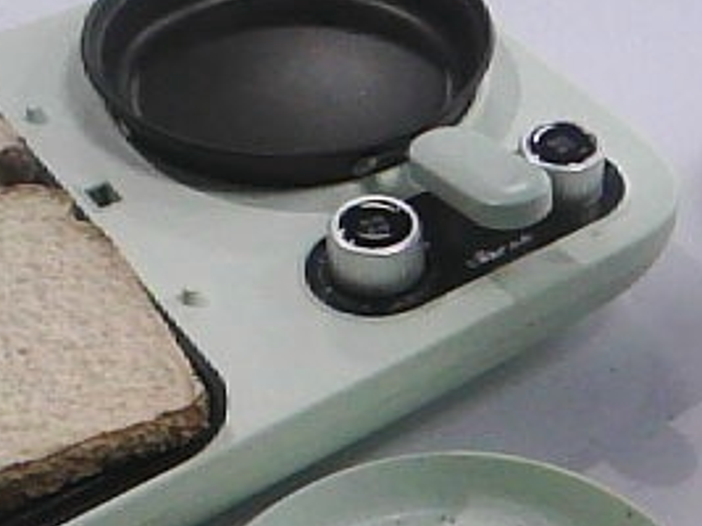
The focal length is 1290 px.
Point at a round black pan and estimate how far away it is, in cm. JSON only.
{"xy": [256, 56], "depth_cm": 55.7}
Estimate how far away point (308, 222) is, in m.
0.481
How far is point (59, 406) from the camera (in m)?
0.396
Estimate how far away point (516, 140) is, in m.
0.519
